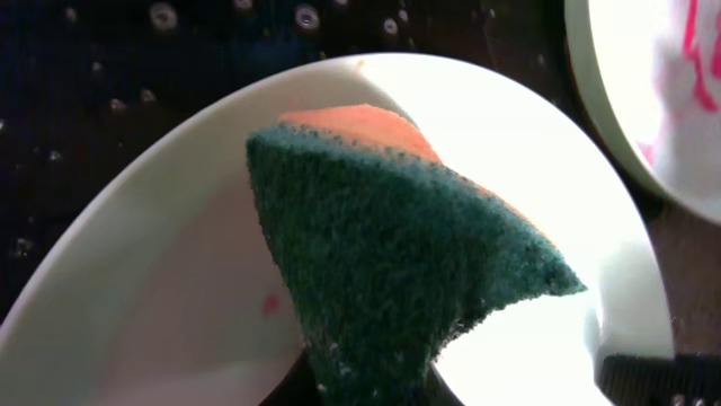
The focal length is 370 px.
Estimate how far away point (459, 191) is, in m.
0.061
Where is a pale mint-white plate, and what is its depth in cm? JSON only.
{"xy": [151, 320], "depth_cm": 8.7}
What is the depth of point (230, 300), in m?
0.095
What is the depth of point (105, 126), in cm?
7.9
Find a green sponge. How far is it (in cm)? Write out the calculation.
Location: (407, 252)
Endpoints: (287, 286), (509, 207)
Apparent span = √((509 - 287)² + (286 - 207)²) = 236 px
True span ≈ 4.2 cm
Distance = focal length · true span / apparent span = 370 · 4.2 / 236 = 6.6 cm
